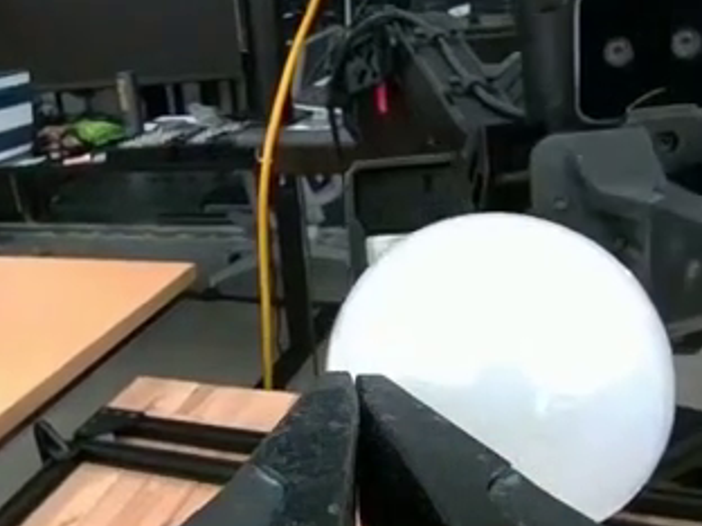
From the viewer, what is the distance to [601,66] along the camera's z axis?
228mm

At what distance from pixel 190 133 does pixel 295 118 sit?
123.0 cm

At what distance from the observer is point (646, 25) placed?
0.22 metres

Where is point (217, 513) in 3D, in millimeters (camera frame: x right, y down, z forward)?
(-12, 22, 63)

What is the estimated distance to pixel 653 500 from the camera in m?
0.67

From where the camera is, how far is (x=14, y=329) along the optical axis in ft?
3.17

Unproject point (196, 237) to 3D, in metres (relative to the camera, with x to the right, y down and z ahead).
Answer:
(-0.719, -0.118, 3.313)

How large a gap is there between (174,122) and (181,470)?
1.82m

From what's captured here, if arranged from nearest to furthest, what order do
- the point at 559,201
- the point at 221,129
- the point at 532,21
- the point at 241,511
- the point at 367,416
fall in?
the point at 241,511
the point at 367,416
the point at 559,201
the point at 532,21
the point at 221,129

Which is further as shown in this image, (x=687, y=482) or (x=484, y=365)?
(x=687, y=482)

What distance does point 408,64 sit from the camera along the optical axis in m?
0.47

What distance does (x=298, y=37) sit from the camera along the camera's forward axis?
3.223 ft

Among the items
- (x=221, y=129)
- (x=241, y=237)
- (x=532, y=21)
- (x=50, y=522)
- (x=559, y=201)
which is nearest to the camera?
(x=559, y=201)

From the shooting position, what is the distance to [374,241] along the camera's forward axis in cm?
23.5

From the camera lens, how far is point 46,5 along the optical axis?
333.2cm

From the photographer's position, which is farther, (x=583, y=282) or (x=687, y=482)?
(x=687, y=482)

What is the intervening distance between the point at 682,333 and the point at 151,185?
135.85 inches

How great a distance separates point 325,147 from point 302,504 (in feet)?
3.16

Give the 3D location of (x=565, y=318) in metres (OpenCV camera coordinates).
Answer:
(0.036, 0.009, 0.128)

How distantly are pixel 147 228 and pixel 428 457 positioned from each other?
138.17 inches

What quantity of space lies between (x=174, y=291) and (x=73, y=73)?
2721 millimetres

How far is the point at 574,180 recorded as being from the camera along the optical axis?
0.674 ft

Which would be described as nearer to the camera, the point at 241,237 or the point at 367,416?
the point at 367,416
